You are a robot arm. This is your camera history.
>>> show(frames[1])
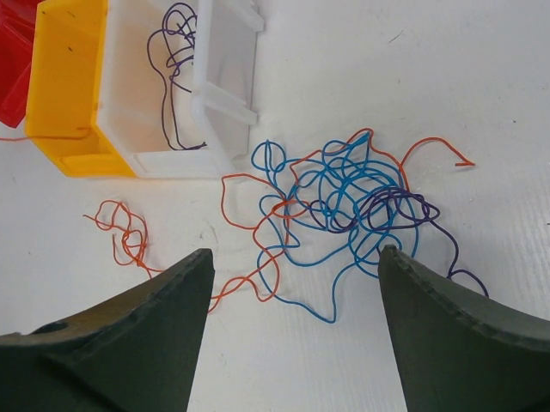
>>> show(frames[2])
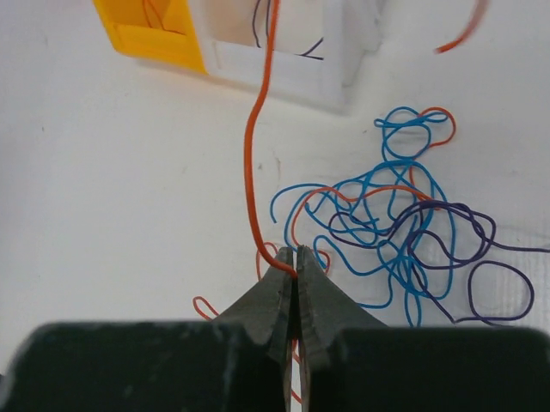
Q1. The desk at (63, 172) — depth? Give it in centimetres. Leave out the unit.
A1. 42.1

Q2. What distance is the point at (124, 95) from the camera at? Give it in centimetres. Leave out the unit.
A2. 39.5

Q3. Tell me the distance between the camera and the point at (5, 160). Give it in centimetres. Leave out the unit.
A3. 47.9

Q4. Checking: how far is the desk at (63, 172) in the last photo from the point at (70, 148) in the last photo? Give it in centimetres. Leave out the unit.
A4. 2.8

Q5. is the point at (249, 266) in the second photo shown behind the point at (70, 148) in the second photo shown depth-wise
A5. no

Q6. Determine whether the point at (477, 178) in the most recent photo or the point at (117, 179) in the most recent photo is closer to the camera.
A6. point at (477, 178) in the most recent photo

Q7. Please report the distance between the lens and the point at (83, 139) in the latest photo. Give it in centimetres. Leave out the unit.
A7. 41.4

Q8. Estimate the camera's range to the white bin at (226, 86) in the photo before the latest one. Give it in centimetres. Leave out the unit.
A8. 31.1

